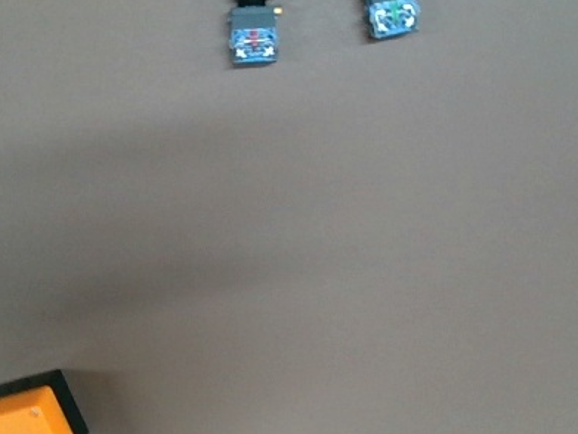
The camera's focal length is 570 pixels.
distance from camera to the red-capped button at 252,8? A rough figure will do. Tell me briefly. From the viewpoint of this photo, the red-capped button at 252,8 is 43 cm away.
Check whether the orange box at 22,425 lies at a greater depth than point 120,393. No.
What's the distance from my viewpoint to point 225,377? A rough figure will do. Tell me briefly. Point 225,377 has a depth from the camera of 53 cm.
